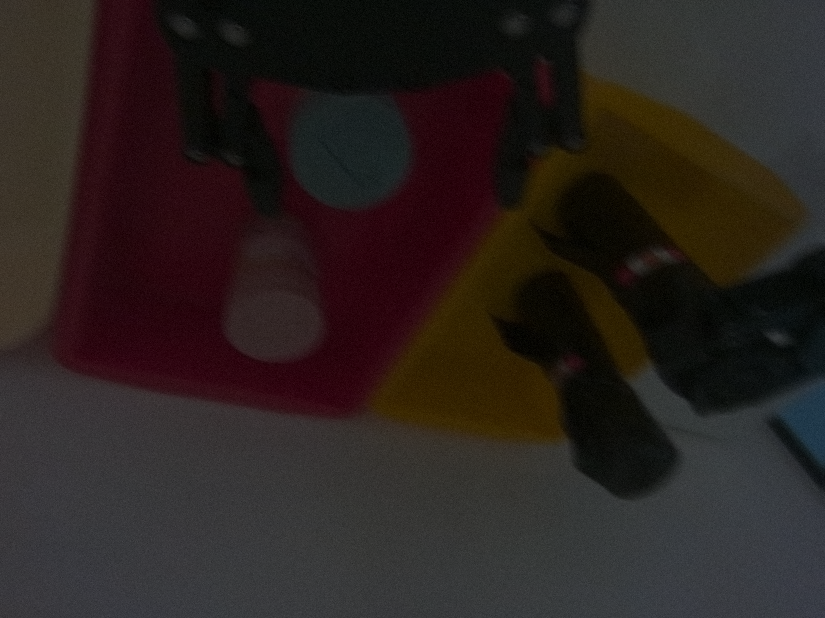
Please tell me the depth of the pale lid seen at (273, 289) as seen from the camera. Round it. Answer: 25 cm
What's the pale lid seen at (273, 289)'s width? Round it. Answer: 5 cm
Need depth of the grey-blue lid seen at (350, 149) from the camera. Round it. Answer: 20 cm
